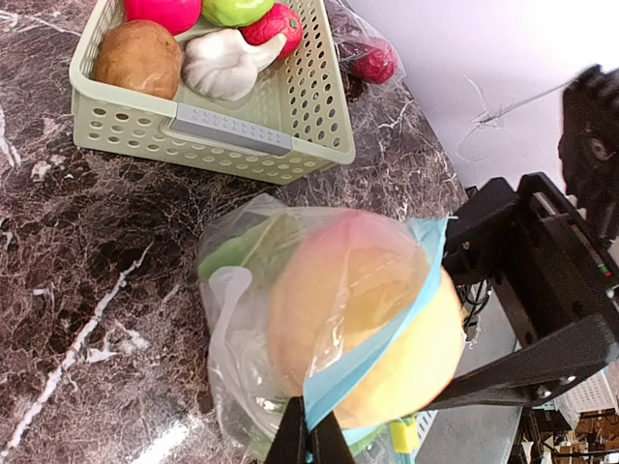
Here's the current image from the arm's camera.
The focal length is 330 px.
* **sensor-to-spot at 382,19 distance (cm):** 59
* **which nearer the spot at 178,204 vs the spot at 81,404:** spot at 81,404
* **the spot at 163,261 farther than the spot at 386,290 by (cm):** 12
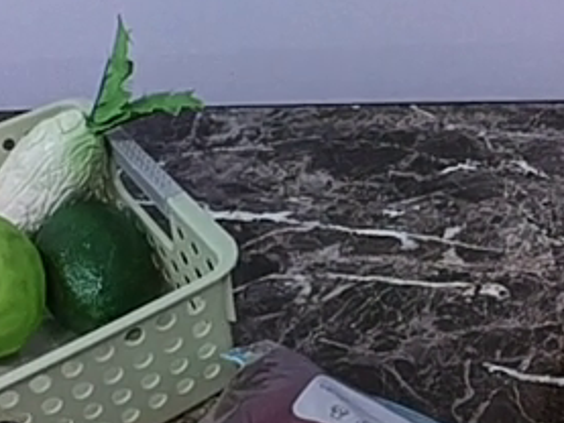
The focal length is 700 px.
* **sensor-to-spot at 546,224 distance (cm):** 42
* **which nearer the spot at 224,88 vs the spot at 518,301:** spot at 518,301
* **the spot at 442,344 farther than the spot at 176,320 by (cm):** 6
